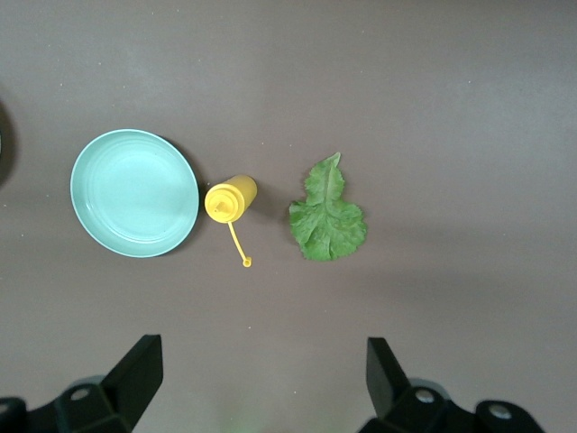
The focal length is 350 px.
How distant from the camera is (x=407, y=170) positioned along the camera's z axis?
21.13 inches

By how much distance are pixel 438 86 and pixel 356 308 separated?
372mm

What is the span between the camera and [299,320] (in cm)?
59.9

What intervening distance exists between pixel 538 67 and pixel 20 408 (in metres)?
0.654

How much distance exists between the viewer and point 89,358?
0.624 meters

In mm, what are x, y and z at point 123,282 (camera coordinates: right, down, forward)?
(-285, 110, 590)

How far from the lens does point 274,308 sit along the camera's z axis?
594 mm

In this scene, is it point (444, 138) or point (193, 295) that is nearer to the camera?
point (444, 138)

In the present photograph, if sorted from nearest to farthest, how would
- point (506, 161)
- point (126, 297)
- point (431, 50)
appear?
point (431, 50) → point (506, 161) → point (126, 297)

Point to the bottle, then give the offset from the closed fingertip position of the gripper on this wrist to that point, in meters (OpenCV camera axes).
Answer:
(231, 199), offset (-0.057, -0.081, 0.237)

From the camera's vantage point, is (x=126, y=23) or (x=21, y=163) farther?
(x=21, y=163)

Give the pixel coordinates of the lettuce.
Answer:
[327,214]

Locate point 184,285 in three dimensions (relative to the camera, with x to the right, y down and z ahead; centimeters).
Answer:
(-17.9, 11.4, 58.8)

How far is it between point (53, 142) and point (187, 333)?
37.8cm

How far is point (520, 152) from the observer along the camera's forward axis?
1.729ft

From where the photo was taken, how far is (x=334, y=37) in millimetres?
497

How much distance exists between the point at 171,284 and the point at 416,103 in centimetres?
48.5

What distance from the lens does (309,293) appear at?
58.7cm

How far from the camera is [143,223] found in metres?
0.558
